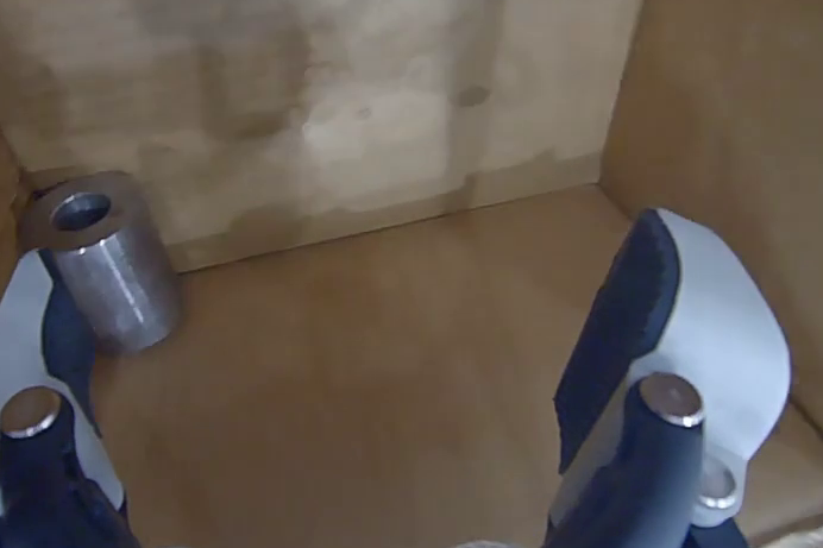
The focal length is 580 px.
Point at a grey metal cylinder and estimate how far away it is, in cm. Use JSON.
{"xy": [98, 231], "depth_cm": 17.7}
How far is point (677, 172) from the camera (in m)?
0.213
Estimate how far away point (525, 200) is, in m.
0.255
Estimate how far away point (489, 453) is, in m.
0.176
